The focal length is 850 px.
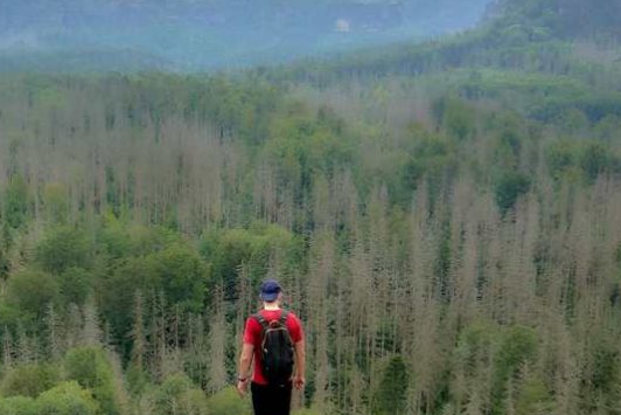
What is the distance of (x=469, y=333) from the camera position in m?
73.0

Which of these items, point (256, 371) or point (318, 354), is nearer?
point (256, 371)

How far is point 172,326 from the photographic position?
77756mm

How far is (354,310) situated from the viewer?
8005 centimetres

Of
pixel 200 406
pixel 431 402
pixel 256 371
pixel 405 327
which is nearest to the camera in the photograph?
pixel 256 371

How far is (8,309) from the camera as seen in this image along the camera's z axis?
72.6 meters

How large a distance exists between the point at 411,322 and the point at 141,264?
84.1 ft

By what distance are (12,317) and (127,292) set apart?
35.2ft

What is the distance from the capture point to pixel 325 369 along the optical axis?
6710cm

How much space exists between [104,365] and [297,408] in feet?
46.8

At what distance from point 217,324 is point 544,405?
26464 mm

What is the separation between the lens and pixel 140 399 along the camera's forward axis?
5535 centimetres

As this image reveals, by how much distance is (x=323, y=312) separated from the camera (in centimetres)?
7643

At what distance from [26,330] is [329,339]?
27.7m

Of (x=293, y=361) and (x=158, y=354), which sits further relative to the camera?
(x=158, y=354)

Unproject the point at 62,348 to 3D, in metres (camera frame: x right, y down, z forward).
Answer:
(-20.94, 11.96, 69.75)

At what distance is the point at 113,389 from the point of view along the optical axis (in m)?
56.7

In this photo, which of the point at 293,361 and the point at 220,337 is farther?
the point at 220,337

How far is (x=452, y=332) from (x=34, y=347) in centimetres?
3655

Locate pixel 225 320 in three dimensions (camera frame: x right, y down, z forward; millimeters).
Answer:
(-7909, 10641, 79019)

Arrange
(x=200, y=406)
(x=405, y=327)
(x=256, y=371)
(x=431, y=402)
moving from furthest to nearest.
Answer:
1. (x=405, y=327)
2. (x=431, y=402)
3. (x=200, y=406)
4. (x=256, y=371)

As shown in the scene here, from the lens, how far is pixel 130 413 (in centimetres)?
5345

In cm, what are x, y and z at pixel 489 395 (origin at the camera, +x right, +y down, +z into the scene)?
(1303, 1386, 6376)
